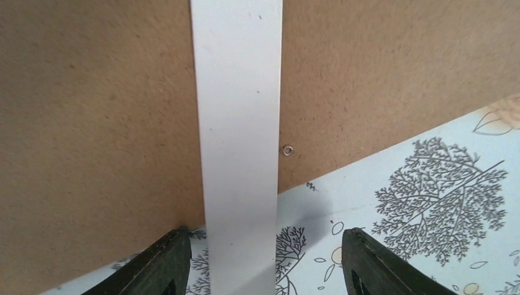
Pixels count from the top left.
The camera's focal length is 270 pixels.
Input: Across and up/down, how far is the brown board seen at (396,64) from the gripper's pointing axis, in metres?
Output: Right: 0.042 m, up: 0.059 m.
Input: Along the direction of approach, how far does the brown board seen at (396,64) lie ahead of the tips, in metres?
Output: Approx. 0.017 m.
